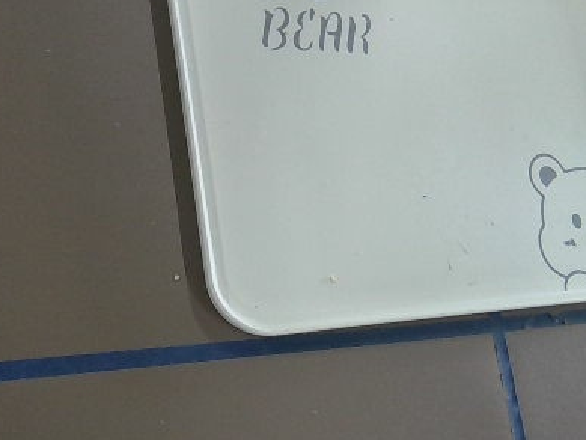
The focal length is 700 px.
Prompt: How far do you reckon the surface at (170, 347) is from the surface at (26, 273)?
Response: 83mm

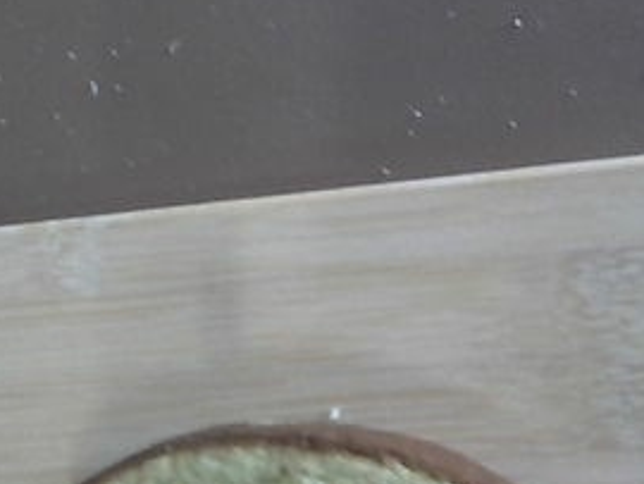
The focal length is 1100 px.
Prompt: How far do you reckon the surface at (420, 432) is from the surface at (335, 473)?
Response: 24mm

